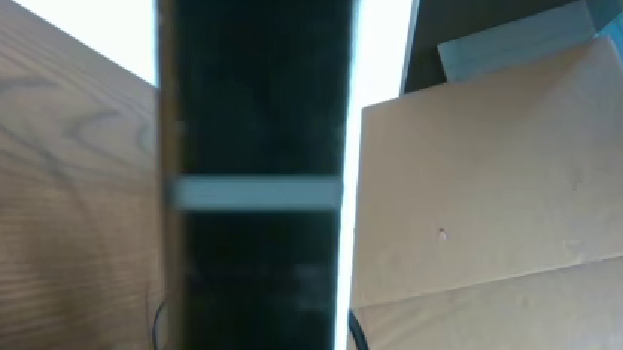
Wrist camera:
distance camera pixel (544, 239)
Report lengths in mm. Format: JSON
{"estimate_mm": 988}
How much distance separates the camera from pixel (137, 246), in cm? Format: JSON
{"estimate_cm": 50.0}
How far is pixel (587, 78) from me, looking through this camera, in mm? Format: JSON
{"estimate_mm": 1009}
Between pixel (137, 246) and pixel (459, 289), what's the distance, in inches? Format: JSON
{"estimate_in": 27.8}
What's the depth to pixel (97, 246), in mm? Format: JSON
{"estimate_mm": 423}
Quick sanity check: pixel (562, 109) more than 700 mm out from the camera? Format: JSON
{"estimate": true}
